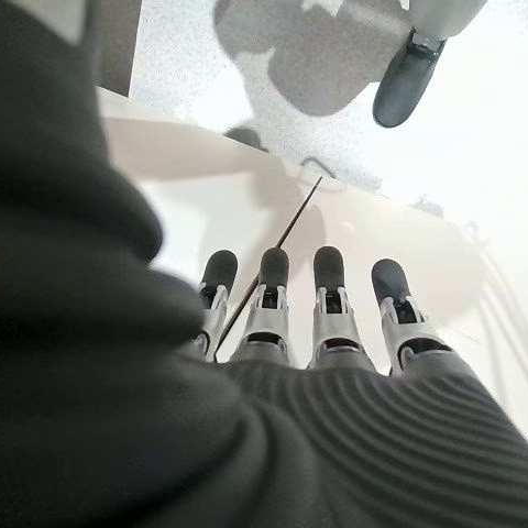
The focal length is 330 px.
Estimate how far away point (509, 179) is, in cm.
52.9
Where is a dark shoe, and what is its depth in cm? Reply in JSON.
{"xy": [409, 70], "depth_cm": 47.9}
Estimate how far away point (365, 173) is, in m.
0.57
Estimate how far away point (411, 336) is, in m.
0.09
